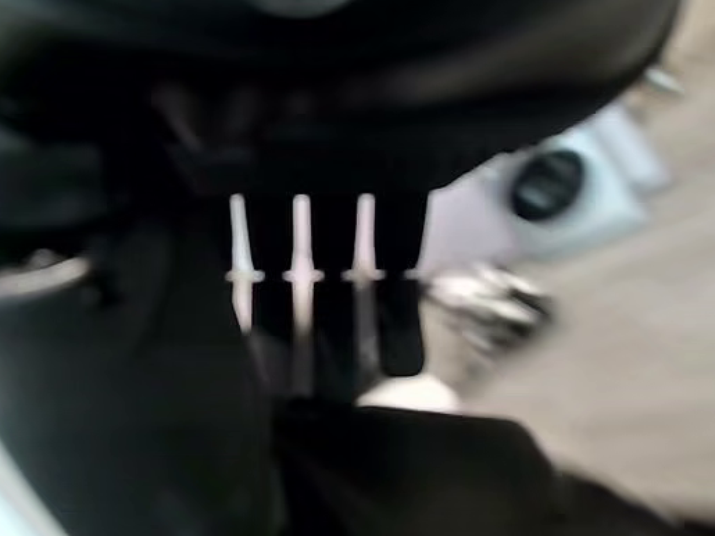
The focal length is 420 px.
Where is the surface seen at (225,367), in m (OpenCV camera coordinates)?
(-0.022, 0.017, 0.068)

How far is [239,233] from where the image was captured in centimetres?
11.8

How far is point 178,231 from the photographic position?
6.1 centimetres

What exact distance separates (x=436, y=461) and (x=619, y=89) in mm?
83

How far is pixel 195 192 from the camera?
65 mm

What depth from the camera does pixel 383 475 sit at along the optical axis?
94mm

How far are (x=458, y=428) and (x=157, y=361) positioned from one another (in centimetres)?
8.0

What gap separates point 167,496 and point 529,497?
0.305ft

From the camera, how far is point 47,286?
0.173 feet

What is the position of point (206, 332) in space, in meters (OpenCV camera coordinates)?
(-0.025, 0.011, 0.065)

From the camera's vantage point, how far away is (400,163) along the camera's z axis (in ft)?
0.234

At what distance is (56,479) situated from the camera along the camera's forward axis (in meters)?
0.063

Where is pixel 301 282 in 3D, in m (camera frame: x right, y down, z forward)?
(-0.018, 0.005, 0.128)

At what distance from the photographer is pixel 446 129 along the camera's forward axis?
0.208 ft

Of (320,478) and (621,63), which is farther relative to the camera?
(320,478)

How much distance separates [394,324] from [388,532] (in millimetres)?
61

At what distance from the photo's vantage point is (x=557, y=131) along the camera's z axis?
67 millimetres

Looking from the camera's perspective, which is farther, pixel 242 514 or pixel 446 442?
pixel 446 442

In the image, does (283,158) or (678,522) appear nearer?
(283,158)

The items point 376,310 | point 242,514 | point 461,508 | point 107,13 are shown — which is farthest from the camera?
point 376,310

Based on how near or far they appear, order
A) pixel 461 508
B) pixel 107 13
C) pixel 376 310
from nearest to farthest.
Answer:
pixel 107 13 → pixel 461 508 → pixel 376 310

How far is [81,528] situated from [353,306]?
86 millimetres

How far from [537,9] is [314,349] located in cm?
10.1
